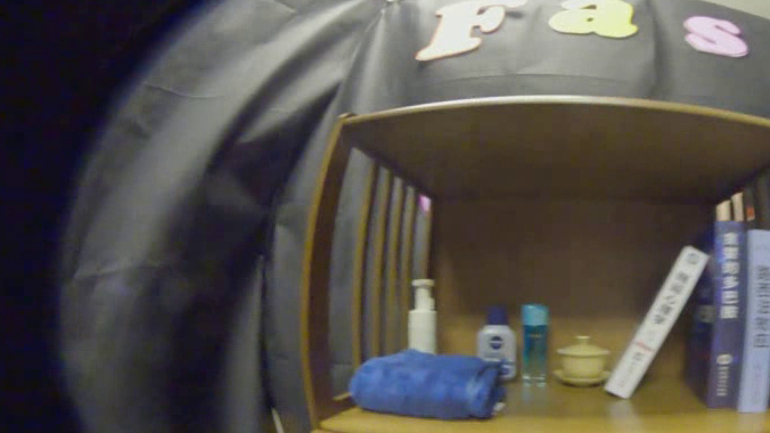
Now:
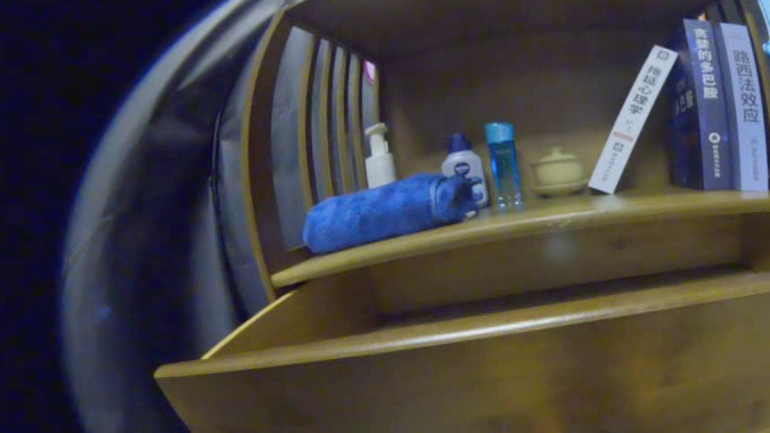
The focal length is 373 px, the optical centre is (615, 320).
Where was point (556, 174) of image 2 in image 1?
[579, 368]
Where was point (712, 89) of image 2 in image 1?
[731, 308]
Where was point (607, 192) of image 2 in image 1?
[623, 397]
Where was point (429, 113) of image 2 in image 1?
[474, 265]
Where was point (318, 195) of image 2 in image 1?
[364, 347]
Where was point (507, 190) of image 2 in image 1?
[533, 370]
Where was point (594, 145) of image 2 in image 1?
[618, 337]
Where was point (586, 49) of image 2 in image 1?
[626, 228]
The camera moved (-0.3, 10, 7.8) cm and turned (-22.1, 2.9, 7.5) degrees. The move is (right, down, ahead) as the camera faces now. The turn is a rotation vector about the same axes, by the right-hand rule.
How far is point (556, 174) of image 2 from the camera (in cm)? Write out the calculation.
Same point in image 1: (579, 368)
Lens distortion: too large to triangulate
Depth by eye ≈ 48.4 cm
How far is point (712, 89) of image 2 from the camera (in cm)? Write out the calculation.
Same point in image 1: (731, 308)
Lens distortion: too large to triangulate
Depth by eye ≈ 34.8 cm
